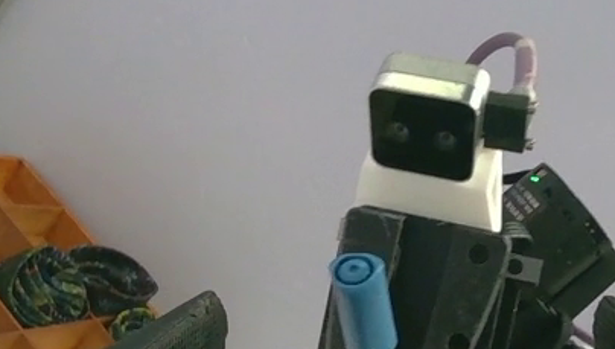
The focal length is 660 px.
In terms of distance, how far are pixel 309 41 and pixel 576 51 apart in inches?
11.58

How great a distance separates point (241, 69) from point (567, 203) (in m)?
0.531

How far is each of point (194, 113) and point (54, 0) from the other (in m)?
0.203

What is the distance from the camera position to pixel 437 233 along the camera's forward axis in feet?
0.795

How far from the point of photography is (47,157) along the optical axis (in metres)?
0.839

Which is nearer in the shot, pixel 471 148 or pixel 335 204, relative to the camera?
pixel 471 148

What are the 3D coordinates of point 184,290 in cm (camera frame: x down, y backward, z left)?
(14.0, -81.4, 14.3)

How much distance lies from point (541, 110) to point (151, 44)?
44.7 centimetres

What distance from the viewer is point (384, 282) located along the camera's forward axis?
0.485 ft

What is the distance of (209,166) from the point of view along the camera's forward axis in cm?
79.6

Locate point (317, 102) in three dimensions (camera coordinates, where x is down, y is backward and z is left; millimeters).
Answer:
(-80, -760, -15)

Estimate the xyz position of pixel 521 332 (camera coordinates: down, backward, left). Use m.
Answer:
(0.082, -0.323, -0.111)

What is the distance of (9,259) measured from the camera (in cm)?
65.0

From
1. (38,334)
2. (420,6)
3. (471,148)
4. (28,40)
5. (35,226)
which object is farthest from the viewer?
(28,40)

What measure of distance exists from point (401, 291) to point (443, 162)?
5.3cm

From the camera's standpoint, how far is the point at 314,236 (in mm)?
774

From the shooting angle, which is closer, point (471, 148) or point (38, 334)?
point (471, 148)

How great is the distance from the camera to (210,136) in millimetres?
793

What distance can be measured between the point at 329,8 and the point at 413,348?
571 mm

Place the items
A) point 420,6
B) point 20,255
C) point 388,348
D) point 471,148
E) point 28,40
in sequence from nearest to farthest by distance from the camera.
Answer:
point 388,348, point 471,148, point 20,255, point 420,6, point 28,40

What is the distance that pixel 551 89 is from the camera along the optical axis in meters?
0.689

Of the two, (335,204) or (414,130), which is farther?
(335,204)

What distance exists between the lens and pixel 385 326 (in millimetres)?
154
